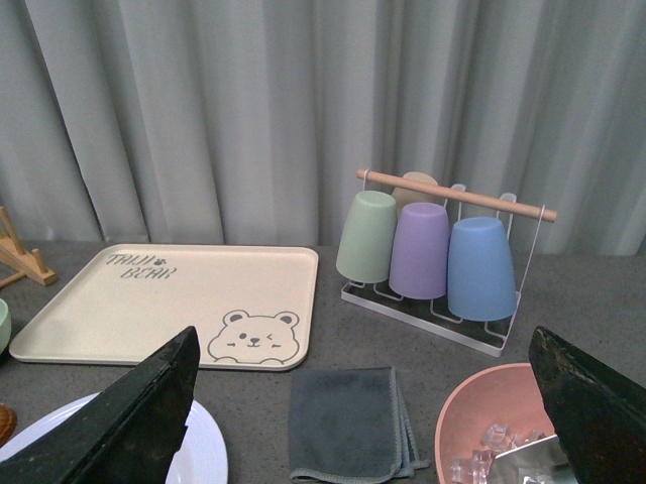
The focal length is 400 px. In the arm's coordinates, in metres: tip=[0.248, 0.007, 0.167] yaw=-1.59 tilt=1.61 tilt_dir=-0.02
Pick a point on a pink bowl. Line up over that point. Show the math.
Pink bowl: pixel (482, 426)
Spot straight below the gripper: below the picture
Gap right in the picture ≈ 0.129 m
Gap up in the picture ≈ 0.167 m
Picture right, in the arm's axes = (cos(yaw), sin(yaw)) = (cos(-1.59), sin(-1.59)) = (-0.019, -1.000)
Picture up, in the arm's axes = (-sin(yaw), cos(yaw)) = (1.000, -0.019)
Move = gap right × picture right + gap up × picture up = 0.129 × (-0.019, -1.000) + 0.167 × (1.000, -0.019) = (0.165, -0.132) m
Target = tip + move = (0.248, 0.007) + (0.165, -0.132) = (0.413, -0.125) m
Distance to move = √(0.165² + (-0.132)²) = 0.211 m
Already lined up (within 0.02 m)? 0.211 ≥ 0.02, so no
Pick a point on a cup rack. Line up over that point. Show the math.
Cup rack: pixel (474, 196)
Spot straight below the gripper: below the picture
Gap right in the picture ≈ 0.175 m
Gap up in the picture ≈ 0.387 m
Picture right, in the arm's axes = (cos(yaw), sin(yaw)) = (cos(-1.59), sin(-1.59)) = (-0.019, -1.000)
Picture up, in the arm's axes = (-sin(yaw), cos(yaw)) = (1.000, -0.019)
Move = gap right × picture right + gap up × picture up = 0.175 × (-0.019, -1.000) + 0.387 × (1.000, -0.019) = (0.384, -0.182) m
Target = tip + move = (0.248, 0.007) + (0.384, -0.182) = (0.632, -0.175) m
Distance to move = √(0.384² + (-0.182)²) = 0.425 m
Already lined up (within 0.02 m)? 0.425 ≥ 0.02, so no
